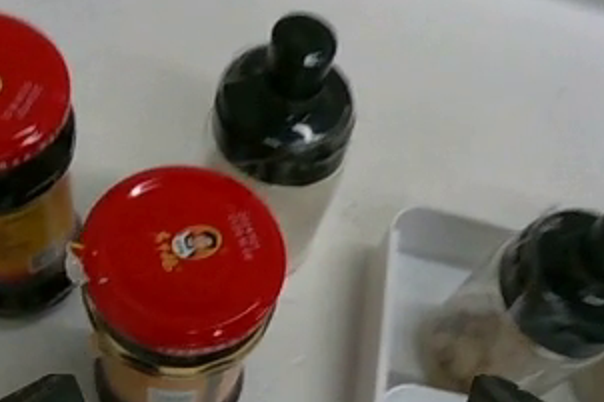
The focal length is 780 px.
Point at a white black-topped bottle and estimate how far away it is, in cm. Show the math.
Location: (285, 129)
Edges: (211, 119), (345, 153)
Span in the image = √((345 − 211)² + (153 − 119)²) = 138 px
Physical span ≈ 5.5 cm
Distance from the camera = focal length × physical span ÷ span in the image = 780 × 5.5 ÷ 138 = 31.1 cm
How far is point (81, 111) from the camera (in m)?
0.422
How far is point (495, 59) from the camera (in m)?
0.501
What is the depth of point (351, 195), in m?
0.434
